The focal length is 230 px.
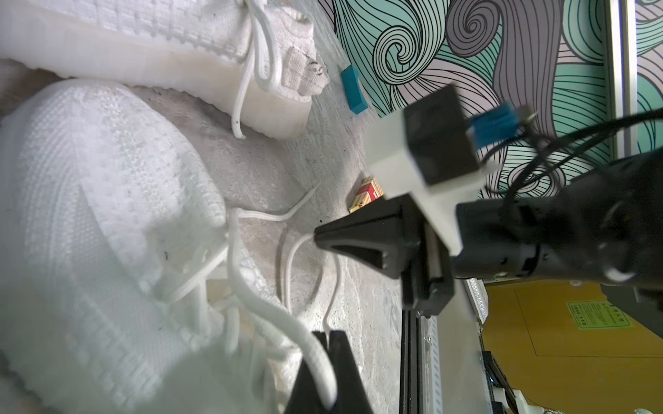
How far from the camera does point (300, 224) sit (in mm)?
228

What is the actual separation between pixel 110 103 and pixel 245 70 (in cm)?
6.8

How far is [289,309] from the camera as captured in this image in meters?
0.187

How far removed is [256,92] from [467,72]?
1.878 feet

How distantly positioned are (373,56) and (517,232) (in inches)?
20.87

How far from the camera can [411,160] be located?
11.6cm

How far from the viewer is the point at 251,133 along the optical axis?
8.27 inches

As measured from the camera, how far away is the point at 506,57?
49.8 centimetres

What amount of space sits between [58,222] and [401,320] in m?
0.361

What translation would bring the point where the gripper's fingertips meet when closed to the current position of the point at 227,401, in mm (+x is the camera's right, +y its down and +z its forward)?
(-43, 27, 6)

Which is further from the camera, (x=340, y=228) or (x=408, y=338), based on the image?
(x=408, y=338)

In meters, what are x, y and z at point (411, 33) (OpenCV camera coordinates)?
(0.187, -0.367, 0.513)

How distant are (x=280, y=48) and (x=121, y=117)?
0.326ft

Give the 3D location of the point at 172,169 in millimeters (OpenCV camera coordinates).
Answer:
(-78, -20, 117)

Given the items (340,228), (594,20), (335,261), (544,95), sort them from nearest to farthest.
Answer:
(340,228) < (335,261) < (594,20) < (544,95)

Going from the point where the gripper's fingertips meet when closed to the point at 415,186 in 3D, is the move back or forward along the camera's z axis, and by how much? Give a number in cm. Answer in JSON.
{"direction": "forward", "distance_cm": 3.2}

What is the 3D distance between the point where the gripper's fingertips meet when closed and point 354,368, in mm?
24

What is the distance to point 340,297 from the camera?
0.244 metres

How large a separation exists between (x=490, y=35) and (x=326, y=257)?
56.9cm

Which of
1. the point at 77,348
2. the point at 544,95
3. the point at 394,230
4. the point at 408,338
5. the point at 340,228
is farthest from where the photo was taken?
the point at 544,95

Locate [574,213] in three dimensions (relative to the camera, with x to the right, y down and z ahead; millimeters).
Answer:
(140, 1, 131)

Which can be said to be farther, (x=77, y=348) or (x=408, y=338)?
(x=408, y=338)

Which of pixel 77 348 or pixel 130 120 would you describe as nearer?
pixel 77 348

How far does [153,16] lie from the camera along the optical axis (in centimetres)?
10.3

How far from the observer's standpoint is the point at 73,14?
3.49 inches

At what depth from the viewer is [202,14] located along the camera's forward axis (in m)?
0.117

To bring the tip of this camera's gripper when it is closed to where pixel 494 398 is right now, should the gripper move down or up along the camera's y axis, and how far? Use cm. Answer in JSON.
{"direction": "down", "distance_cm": 43.9}
